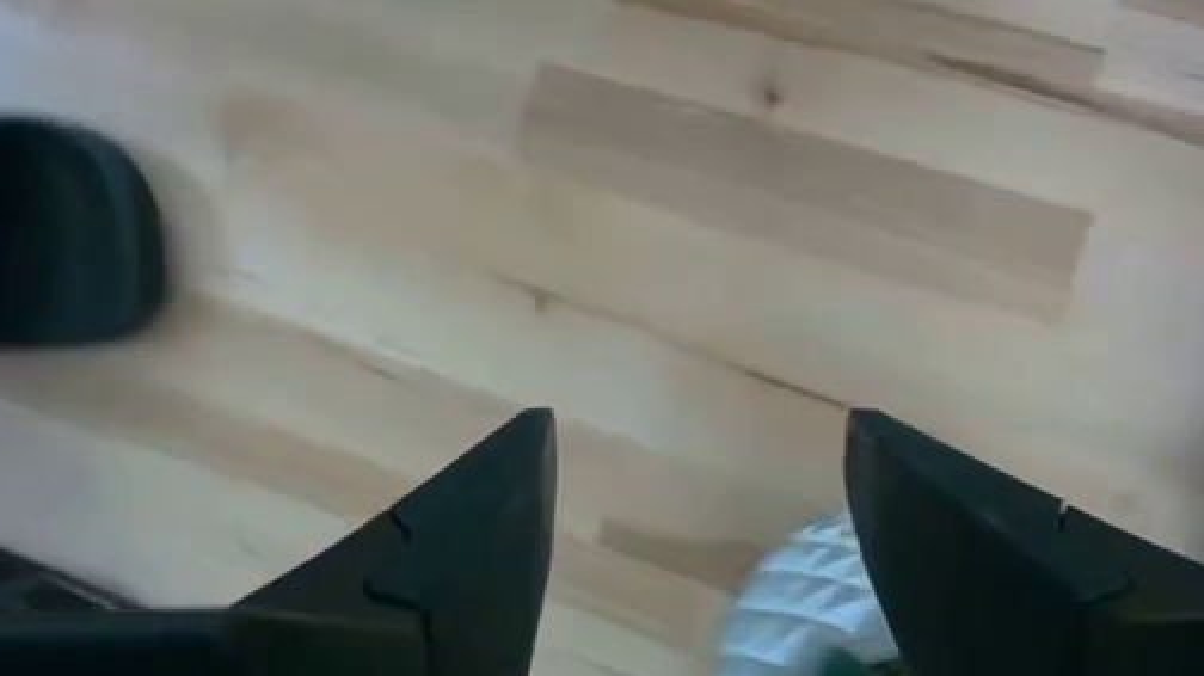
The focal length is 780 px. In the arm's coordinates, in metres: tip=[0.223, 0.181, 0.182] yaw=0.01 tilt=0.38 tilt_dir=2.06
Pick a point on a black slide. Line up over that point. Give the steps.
Black slide: at (25, 263)
Spot straight below the gripper: (771, 353)
Error right in the picture ≈ -0.302 m
Error up in the picture ≈ 0.034 m
Picture right, in the arm's axes = (cos(yaw), sin(yaw)) = (cos(0.01), sin(0.01)) = (1.000, 0.010)
Picture up, in the arm's axes = (-sin(yaw), cos(yaw)) = (-0.010, 1.000)
Move = error right · picture right + error up · picture up = -0.302 · (1.000, 0.010) + 0.034 · (-0.010, 1.000) = (-0.302, 0.031) m
Goal = tip + move = (0.223, 0.181) + (-0.302, 0.031) = (-0.079, 0.212) m
Distance to move = √((-0.302)² + 0.031²) = 0.304 m
Lined up to begin with (within 0.02 m)? 0.304 ≥ 0.02, so no
